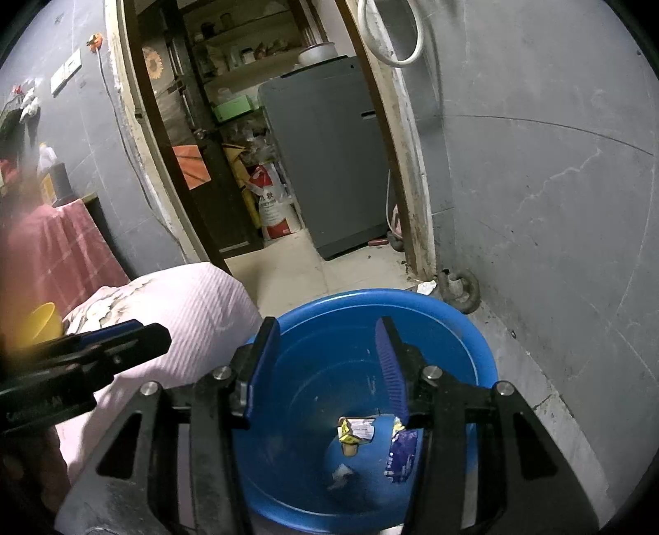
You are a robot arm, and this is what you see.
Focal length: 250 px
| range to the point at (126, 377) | 14.1 centimetres |
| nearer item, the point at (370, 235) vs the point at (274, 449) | the point at (274, 449) |
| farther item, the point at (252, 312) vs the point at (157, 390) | the point at (252, 312) |
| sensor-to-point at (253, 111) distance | 149.1 centimetres |
